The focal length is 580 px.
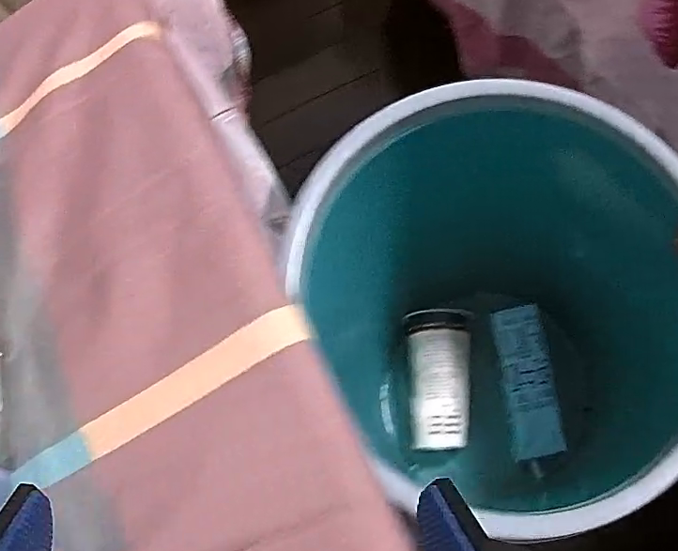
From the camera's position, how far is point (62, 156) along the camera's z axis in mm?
273

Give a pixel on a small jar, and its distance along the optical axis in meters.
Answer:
[438, 386], 0.452 meters

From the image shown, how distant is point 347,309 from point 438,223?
8.9 centimetres

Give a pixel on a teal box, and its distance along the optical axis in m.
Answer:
(527, 386), 0.434 m

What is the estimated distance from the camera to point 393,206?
1.175 ft

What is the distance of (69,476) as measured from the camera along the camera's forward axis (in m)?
0.20

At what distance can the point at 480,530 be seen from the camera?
9.3 centimetres

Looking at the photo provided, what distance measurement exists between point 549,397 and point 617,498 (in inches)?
8.52

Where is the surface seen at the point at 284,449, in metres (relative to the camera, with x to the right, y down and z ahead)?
(-0.018, 0.061, 0.195)

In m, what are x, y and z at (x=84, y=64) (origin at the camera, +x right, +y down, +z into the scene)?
(-0.143, -0.129, 0.302)

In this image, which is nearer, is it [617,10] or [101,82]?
[101,82]

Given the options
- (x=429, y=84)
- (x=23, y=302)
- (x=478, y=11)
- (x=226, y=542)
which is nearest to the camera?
(x=226, y=542)

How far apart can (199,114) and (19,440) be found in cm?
17.6

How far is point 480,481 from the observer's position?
423 millimetres

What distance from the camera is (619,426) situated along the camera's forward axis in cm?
36.3

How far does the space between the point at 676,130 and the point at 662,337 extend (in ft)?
0.45

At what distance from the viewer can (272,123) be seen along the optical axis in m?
0.93

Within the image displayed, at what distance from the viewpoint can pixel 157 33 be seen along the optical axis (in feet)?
1.02

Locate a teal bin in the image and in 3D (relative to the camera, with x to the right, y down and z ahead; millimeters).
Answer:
(527,189), at (121, -56, 355)

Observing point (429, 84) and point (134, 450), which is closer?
point (134, 450)
